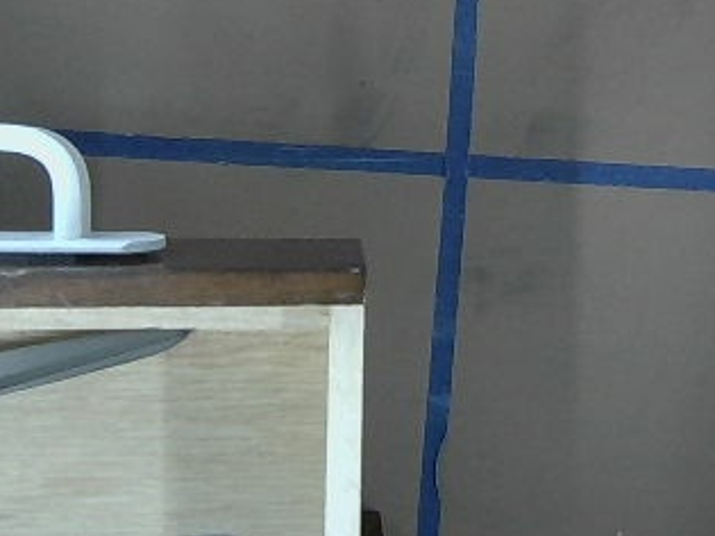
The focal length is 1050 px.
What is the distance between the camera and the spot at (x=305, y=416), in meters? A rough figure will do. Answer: Roughly 0.34 m from the viewpoint.
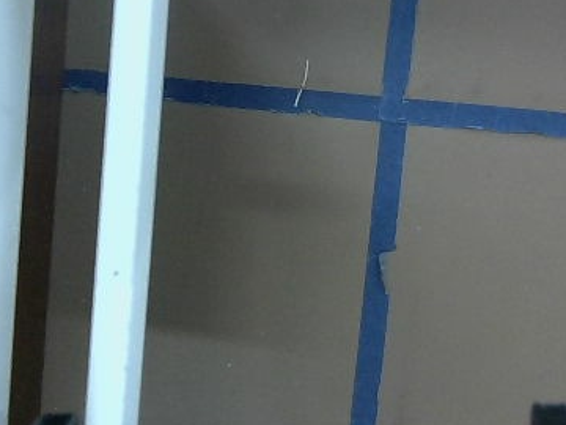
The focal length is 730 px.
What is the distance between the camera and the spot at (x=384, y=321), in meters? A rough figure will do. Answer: Roughly 0.29 m from the viewpoint.
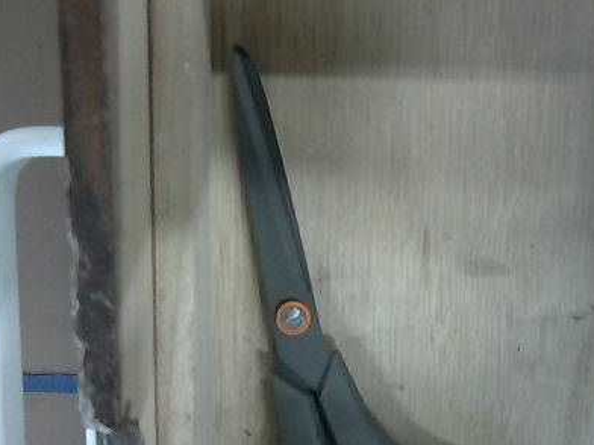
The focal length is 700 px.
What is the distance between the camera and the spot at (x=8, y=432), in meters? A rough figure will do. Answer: Roughly 0.19 m from the viewpoint.
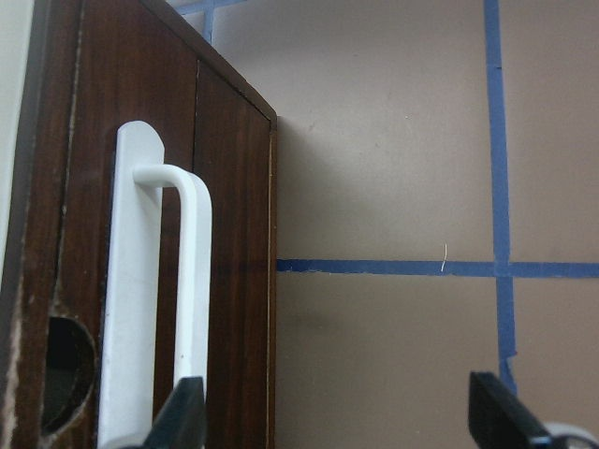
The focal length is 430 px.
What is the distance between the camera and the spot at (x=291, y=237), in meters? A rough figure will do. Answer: Roughly 0.34 m from the viewpoint.
